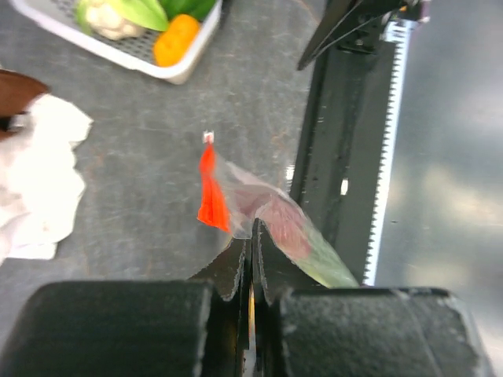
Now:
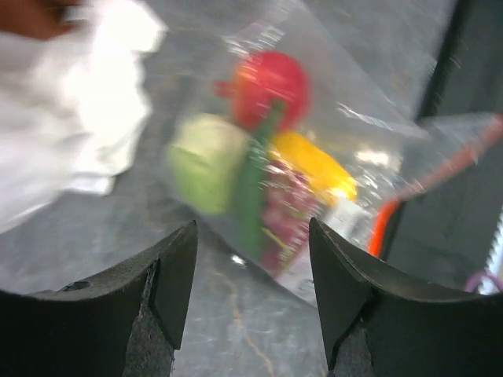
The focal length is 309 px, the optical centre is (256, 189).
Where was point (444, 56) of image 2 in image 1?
[313, 118]
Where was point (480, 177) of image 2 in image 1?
[350, 206]
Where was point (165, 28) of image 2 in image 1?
[90, 121]
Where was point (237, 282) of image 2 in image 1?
hidden
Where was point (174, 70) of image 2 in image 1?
[101, 151]
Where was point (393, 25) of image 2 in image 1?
[269, 98]
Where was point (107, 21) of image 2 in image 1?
[43, 122]
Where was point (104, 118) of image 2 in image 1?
[46, 197]
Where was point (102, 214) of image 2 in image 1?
[50, 275]
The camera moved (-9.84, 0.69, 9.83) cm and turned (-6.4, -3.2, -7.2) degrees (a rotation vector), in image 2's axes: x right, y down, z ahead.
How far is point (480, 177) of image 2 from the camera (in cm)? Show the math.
Same point in image 1: (350, 206)
Lens distortion: small
With the camera's turn undone = (350, 206) rotated by (6.4, 3.2, 7.2) degrees = (368, 184)
Parallax in x = 368 - 480 = -112 px
Pixels from centre = 368 - 256 = 112 px
Depth = (focal length × move right - pixels from centre × move ahead) / parallax = (309 × (-9.84) - 112 × 9.83) / (-112) = (-3040.56 - 1100.96) / (-112) = -4141.52 / (-112) = 37.0 cm
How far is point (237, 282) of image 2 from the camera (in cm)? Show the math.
Same point in image 1: hidden, so can't triangulate
Estimated depth ≈ 36.4 cm
